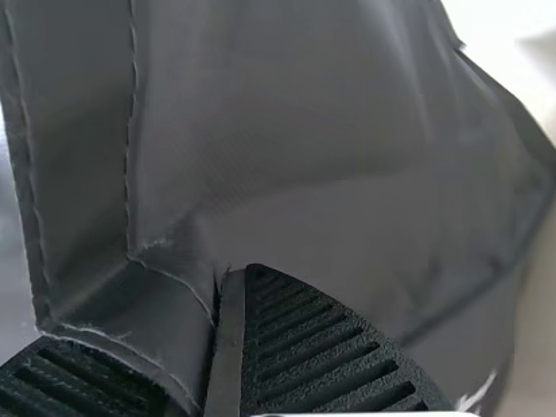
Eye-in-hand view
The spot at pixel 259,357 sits 88 millimetres from the camera.
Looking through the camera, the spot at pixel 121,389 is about 78 millimetres away.
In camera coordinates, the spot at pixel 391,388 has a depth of 79 millimetres.
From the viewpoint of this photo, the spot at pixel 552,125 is 433 millimetres away.
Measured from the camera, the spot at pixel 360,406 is 77 millimetres away.
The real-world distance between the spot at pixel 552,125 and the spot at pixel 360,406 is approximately 422 millimetres.
